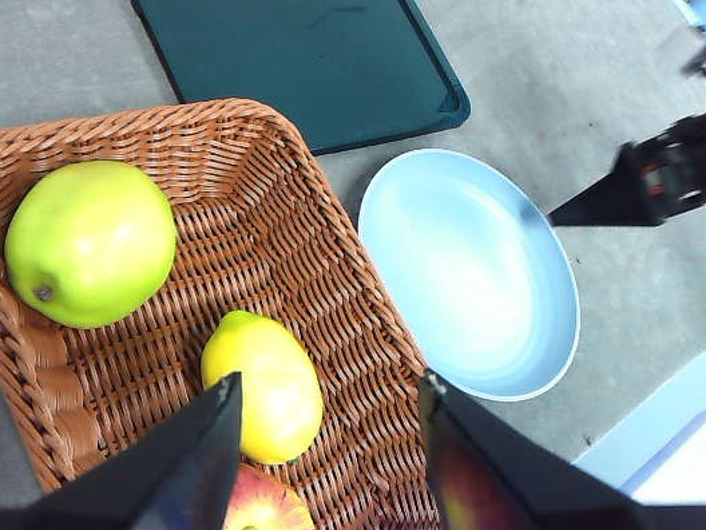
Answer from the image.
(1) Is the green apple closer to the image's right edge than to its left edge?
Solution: No
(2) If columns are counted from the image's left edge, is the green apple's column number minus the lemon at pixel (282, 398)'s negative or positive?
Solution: Negative
